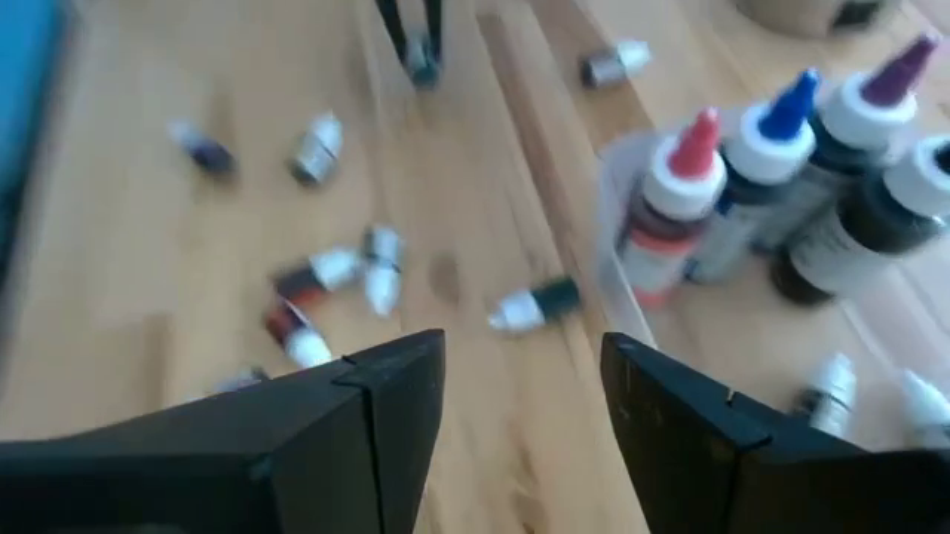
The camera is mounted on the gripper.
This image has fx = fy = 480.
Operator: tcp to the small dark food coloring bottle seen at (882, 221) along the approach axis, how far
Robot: Something like 8.6 cm.
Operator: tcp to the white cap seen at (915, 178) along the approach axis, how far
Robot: Something like 7.9 cm.
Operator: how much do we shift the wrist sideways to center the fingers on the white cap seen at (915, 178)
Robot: From here, 14.7 cm right.
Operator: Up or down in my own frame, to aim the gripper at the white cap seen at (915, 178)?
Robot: It's up in the gripper's frame.
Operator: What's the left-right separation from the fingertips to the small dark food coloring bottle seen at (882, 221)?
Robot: Looks like 14.5 cm right.
